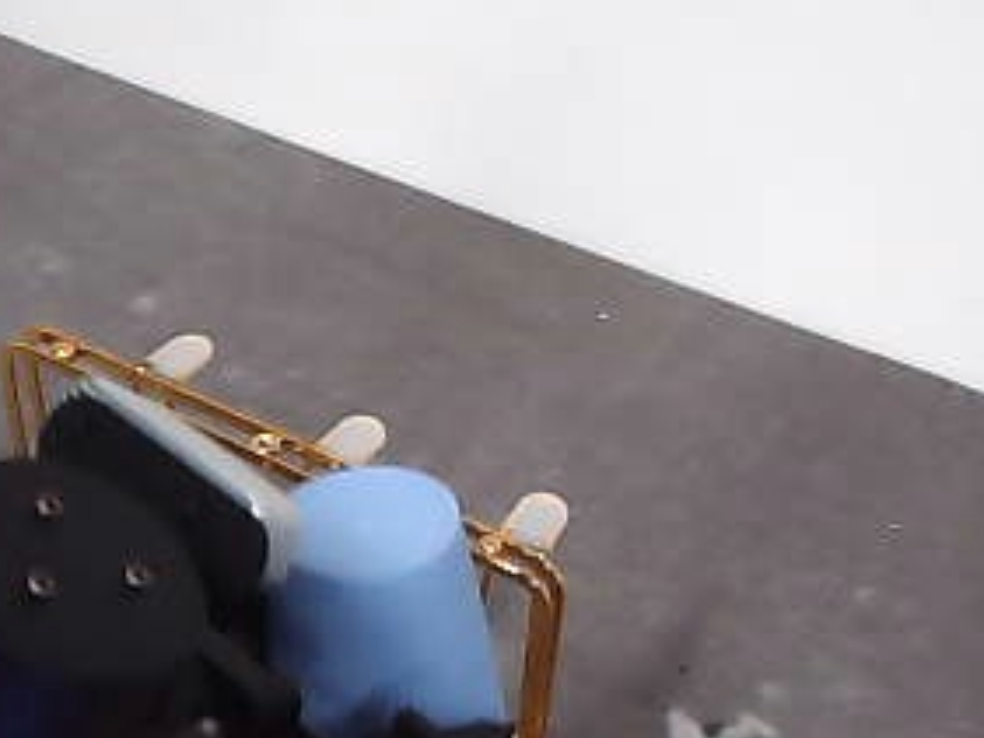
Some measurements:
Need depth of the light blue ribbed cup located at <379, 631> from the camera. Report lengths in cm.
It's roughly 35.0 cm from the lens.

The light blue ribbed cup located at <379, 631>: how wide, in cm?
Maybe 4.9 cm.

